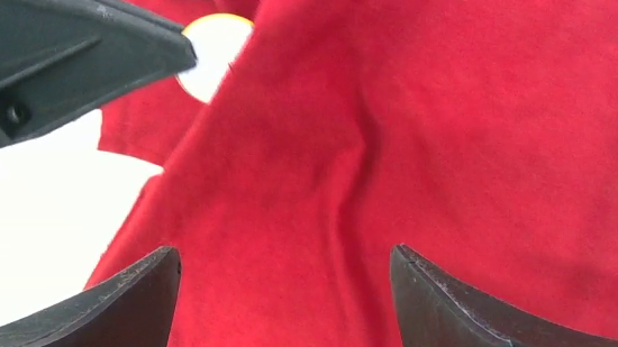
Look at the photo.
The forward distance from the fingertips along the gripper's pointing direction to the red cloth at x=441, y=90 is 110 millimeters.
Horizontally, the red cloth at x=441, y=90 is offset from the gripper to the right.
